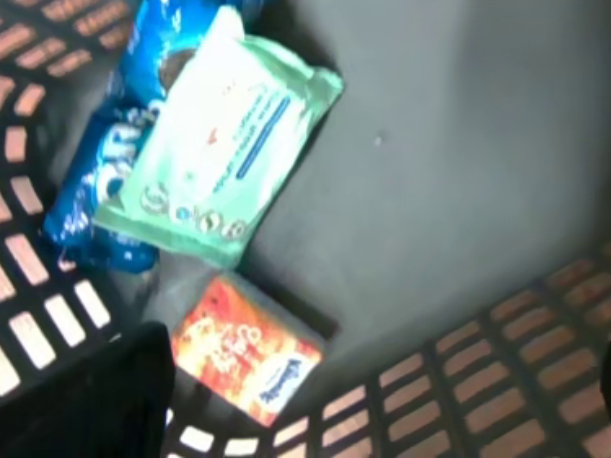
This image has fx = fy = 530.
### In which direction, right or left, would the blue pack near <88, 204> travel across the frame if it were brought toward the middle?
Right

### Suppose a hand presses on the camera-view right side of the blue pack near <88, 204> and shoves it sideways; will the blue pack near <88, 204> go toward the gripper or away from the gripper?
Away from the gripper

